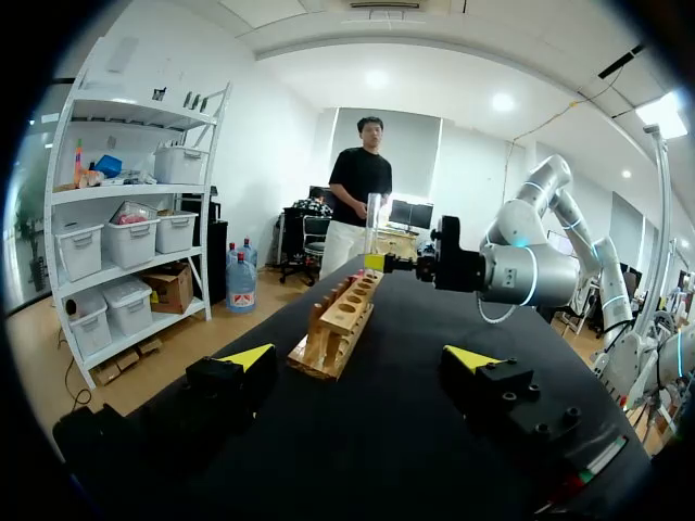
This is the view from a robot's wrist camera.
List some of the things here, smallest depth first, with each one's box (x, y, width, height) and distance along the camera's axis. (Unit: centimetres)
- wooden test tube rack: [288, 272, 94, 109]; 23.1 cm
- white storage bin: [155, 211, 43, 42]; 102.9 cm
- brown cardboard box: [141, 263, 52, 51]; 108.6 cm
- blue water bottle: [227, 251, 29, 62]; 163.5 cm
- office chair: [280, 208, 50, 79]; 214.1 cm
- black computer monitor: [409, 204, 24, 25]; 280.1 cm
- black computer monitor: [389, 200, 23, 26]; 286.7 cm

